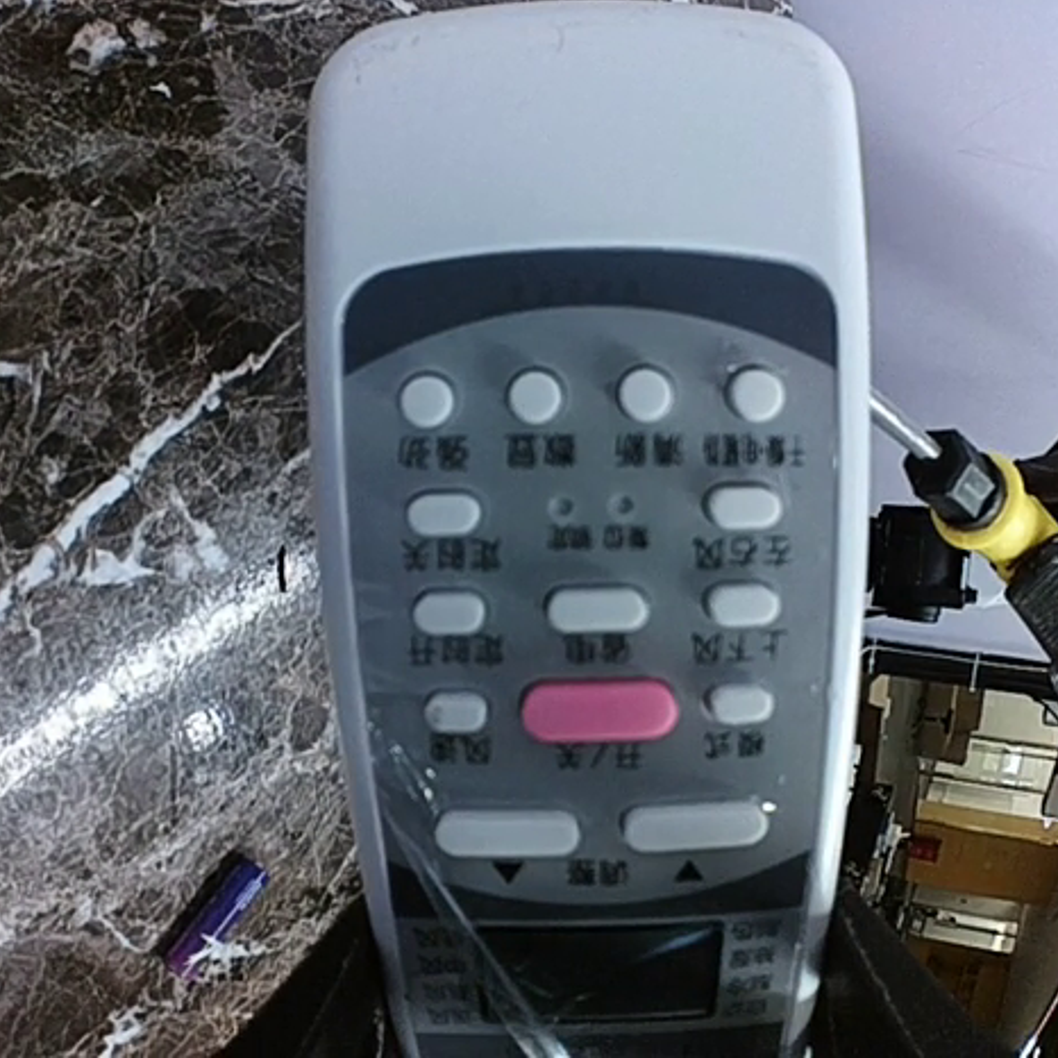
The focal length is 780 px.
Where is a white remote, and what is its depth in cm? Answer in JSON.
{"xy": [589, 296], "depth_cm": 6.7}
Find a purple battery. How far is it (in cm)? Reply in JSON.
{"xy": [239, 882], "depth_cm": 19.5}
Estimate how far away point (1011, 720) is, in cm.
444.8
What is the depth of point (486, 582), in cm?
7.0
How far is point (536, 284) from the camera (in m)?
0.067
